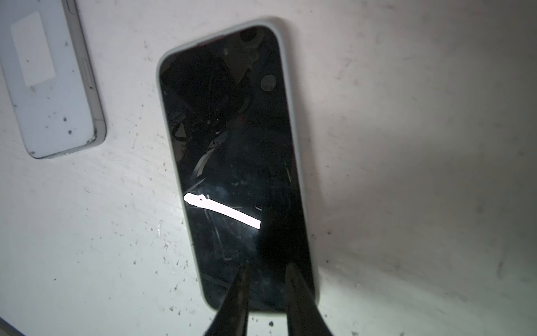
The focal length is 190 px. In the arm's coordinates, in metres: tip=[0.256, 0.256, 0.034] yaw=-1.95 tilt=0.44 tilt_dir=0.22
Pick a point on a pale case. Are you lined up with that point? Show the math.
Pale case: pixel (232, 146)
Going straight down, the gripper lands at: (271, 257)
Offset right in the picture ≈ -0.022 m
Offset up in the picture ≈ 0.059 m
Picture right, in the arm's axes = (cos(yaw), sin(yaw)) = (cos(-1.95), sin(-1.95)) = (-0.370, -0.929)
Picture up, in the arm's axes = (-sin(yaw), cos(yaw)) = (0.929, -0.370)
Move = offset right · picture right + offset up · picture up = -0.022 · (-0.370, -0.929) + 0.059 · (0.929, -0.370) = (0.063, -0.001) m
New position = tip + move = (0.256, 0.256) + (0.063, -0.001) = (0.319, 0.255) m
Length of the move = √(0.063² + (-0.001)²) = 0.063 m
Lined up (within 0.02 m)? 0.063 ≥ 0.02, so no
